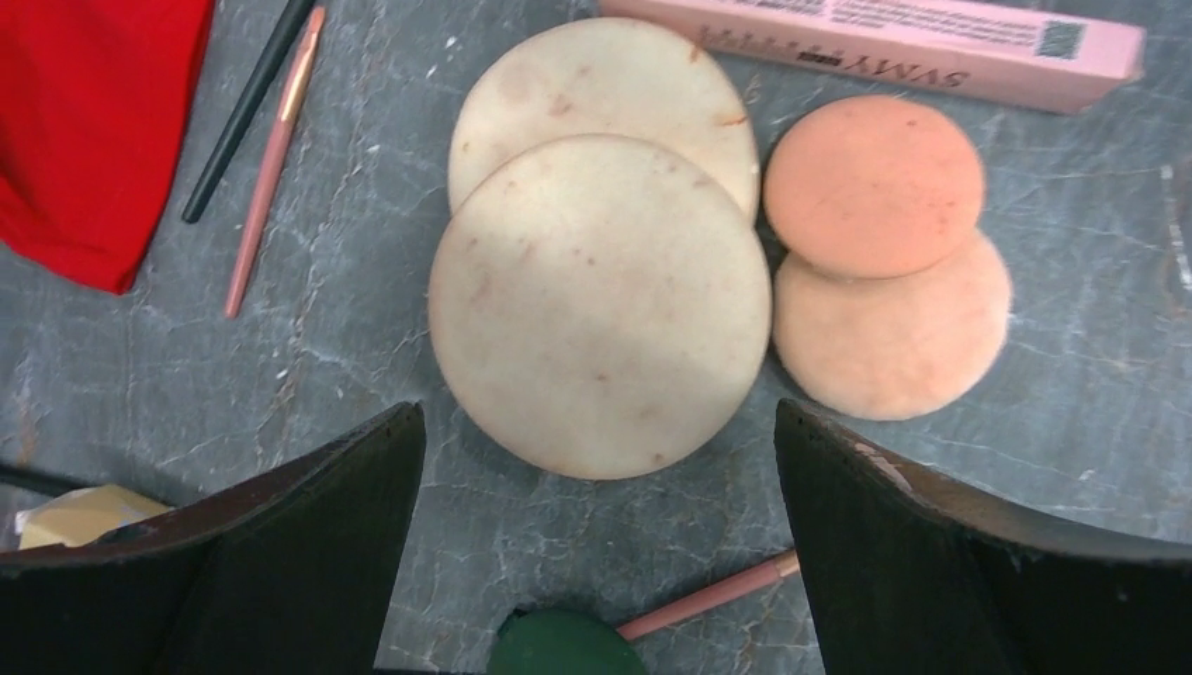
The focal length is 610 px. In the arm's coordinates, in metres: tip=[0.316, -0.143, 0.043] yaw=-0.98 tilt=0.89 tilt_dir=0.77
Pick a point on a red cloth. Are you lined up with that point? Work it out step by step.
Red cloth: at (101, 56)
Where the gripper would land if lowered straight down: (603, 411)
Gap right in the image ≈ -0.171 m
Gap up in the image ≈ 0.112 m
Image right, in the arm's axes = (cos(yaw), sin(yaw)) = (cos(-0.98), sin(-0.98)) = (0.557, -0.830)
Image up, in the arm's axes = (-sin(yaw), cos(yaw)) = (0.830, 0.557)
Move = gap right × image right + gap up × image up = -0.171 × (0.557, -0.830) + 0.112 × (0.830, 0.557) = (-0.002, 0.204) m
New position = tip + move = (0.316, -0.143) + (-0.002, 0.204) = (0.314, 0.061) m
Distance to move = √((-0.002)² + 0.204²) = 0.204 m
Lined up (within 0.02 m)? 0.204 ≥ 0.02, so no
